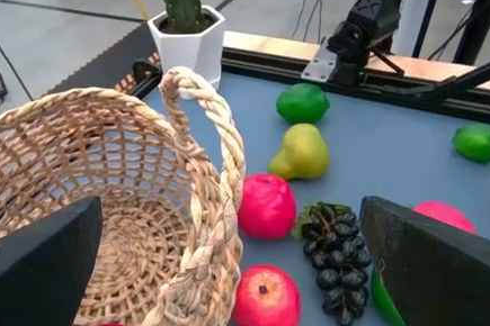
Looking at the gripper, you'd find the red apple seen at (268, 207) off to the right in this shot.
Which way the red apple moves to reach the basket seen at (80, 145), left or right in the image: left.
For the red apple versus the basket seen at (80, 145) in the camera frame, the vertical direction is down.
